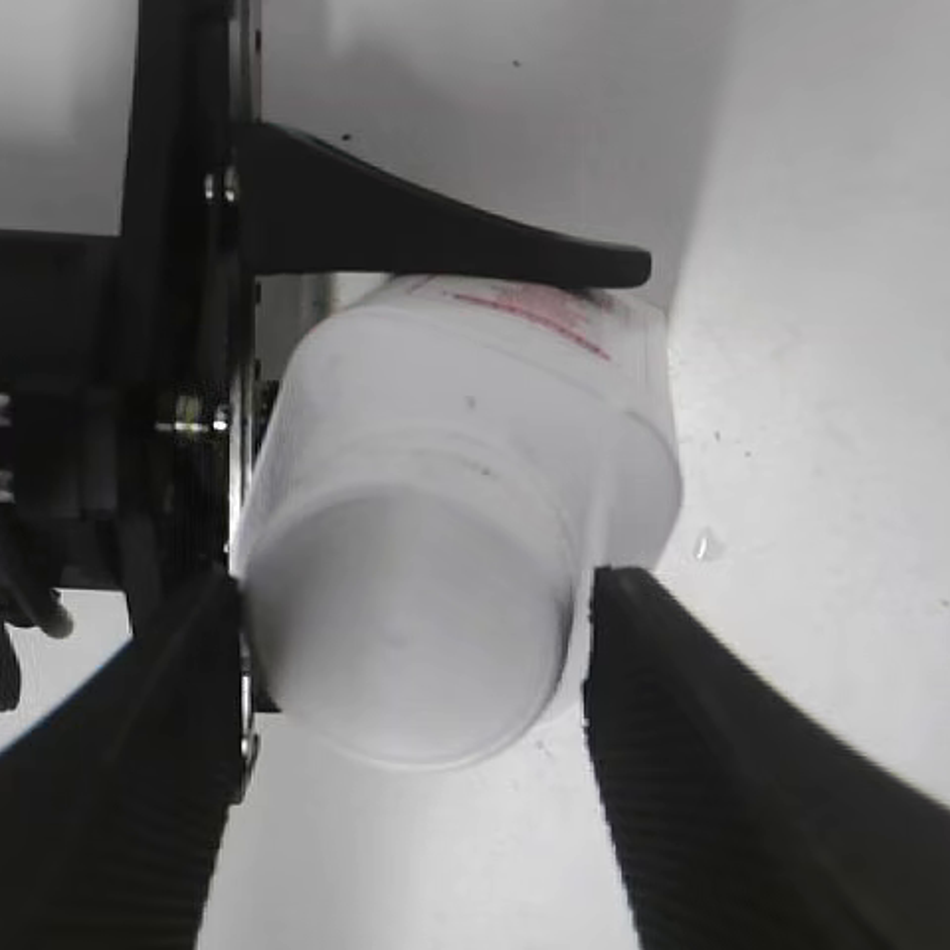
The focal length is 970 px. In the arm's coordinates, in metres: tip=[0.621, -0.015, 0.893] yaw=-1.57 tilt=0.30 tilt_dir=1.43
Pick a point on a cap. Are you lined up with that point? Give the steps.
Cap: pixel (404, 614)
Where the gripper would land: (418, 642)
Offset right in the image ≈ 0.002 m
Offset up in the image ≈ 0.011 m
Image right, in the arm's axes = (cos(yaw), sin(yaw)) = (cos(-1.57), sin(-1.57)) = (0.001, -1.000)
Image up, in the arm's axes = (-sin(yaw), cos(yaw)) = (1.000, 0.001)
Move = offset right × image right + offset up × image up = 0.002 × (0.001, -1.000) + 0.011 × (1.000, 0.001) = (0.011, -0.002) m
New position = tip + move = (0.621, -0.015) + (0.011, -0.002) = (0.632, -0.017) m
Distance to move = √(0.011² + (-0.002)²) = 0.011 m
Lined up (within 0.02 m)? 0.011 < 0.02, so yes
